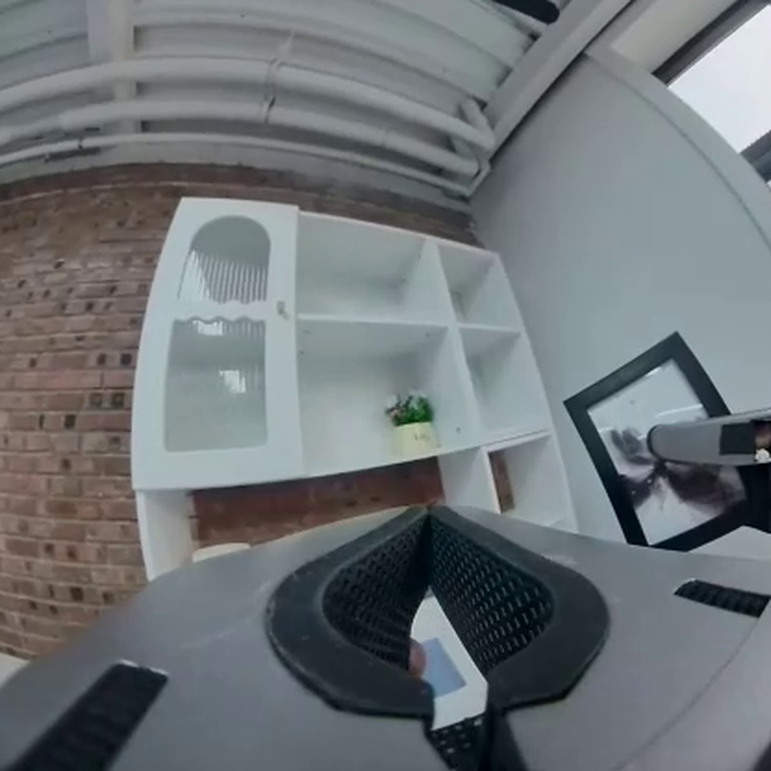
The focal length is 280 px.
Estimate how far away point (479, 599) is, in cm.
7.3
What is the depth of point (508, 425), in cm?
92.7
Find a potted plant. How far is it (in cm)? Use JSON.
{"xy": [410, 412], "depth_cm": 75.8}
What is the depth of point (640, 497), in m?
0.17
